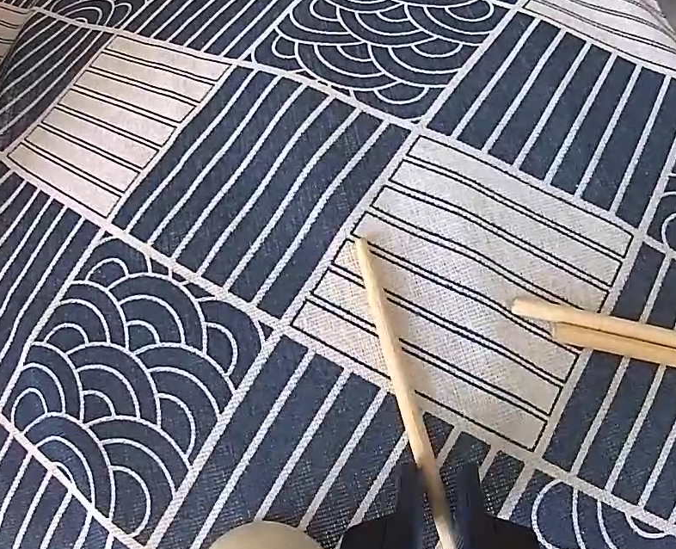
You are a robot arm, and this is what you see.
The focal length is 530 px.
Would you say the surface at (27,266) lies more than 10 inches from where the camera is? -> no
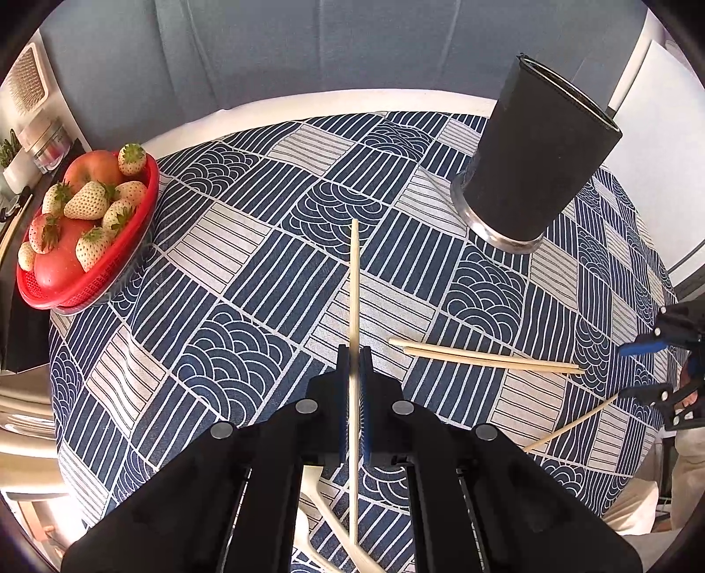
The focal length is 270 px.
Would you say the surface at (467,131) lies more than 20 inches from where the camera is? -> no
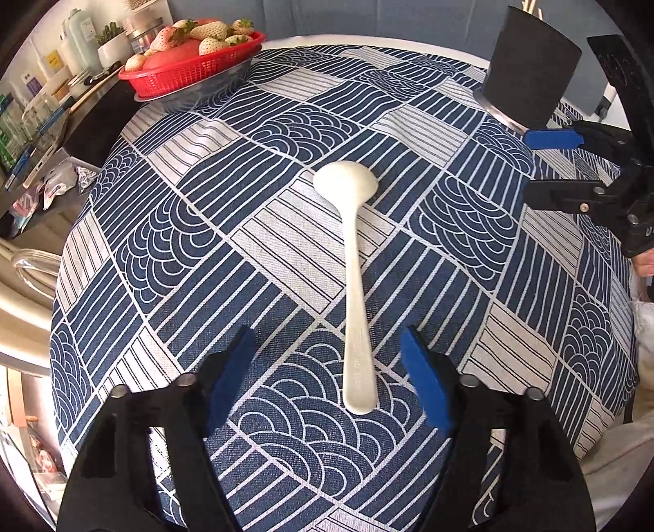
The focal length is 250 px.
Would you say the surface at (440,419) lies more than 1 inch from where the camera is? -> yes
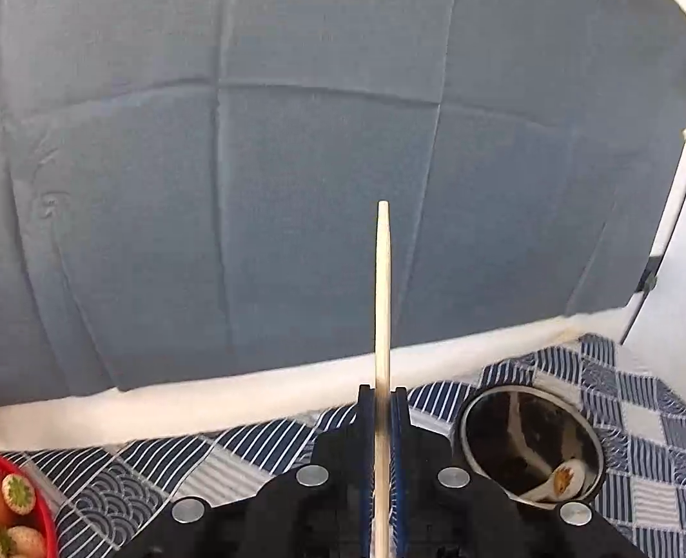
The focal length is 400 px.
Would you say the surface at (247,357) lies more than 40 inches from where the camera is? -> no
